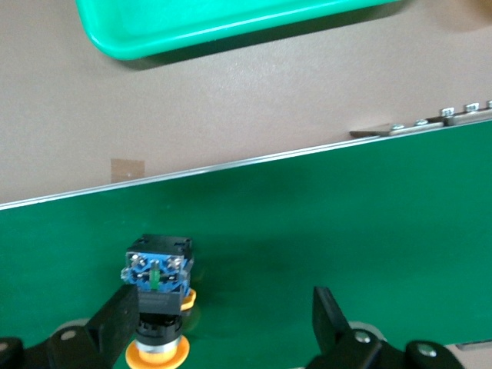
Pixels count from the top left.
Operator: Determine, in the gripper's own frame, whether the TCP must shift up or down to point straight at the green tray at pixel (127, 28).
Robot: Shift up.
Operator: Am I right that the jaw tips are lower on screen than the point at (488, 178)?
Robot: Yes.
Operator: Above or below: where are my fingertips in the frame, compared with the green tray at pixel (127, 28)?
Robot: The fingertips appear below the green tray at pixel (127, 28) in the frame.
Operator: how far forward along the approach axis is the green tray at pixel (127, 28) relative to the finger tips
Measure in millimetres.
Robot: 87 millimetres.
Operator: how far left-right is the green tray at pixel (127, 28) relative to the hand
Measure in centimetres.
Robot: 8.2 centimetres to the left, roughly.
